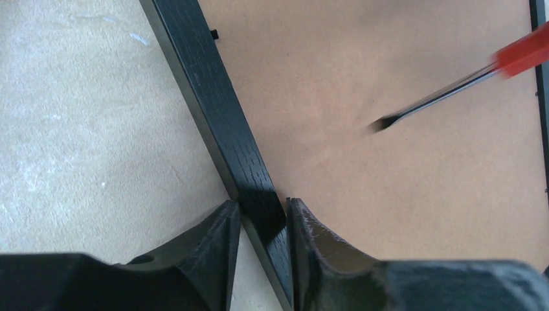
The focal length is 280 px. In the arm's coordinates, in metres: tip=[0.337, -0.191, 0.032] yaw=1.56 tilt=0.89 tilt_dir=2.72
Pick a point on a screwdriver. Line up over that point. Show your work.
Screwdriver: at (525, 53)
Where the gripper would land: (264, 205)
Gap right in the image ≈ 0.060 m
Gap up in the image ≈ 0.065 m
Image right, in the arm's axes = (cos(yaw), sin(yaw)) = (cos(1.56), sin(1.56)) = (0.011, 1.000)
Image up, in the arm's axes = (-sin(yaw), cos(yaw)) = (-1.000, 0.011)
Move = gap right × image right + gap up × image up = 0.060 × (0.011, 1.000) + 0.065 × (-1.000, 0.011) = (-0.064, 0.061) m
Target = tip + move = (0.337, -0.191) + (-0.064, 0.061) = (0.273, -0.130) m
Length of the move = √((-0.064)² + 0.061²) = 0.088 m
Already lined up (within 0.02 m)? 0.088 ≥ 0.02, so no
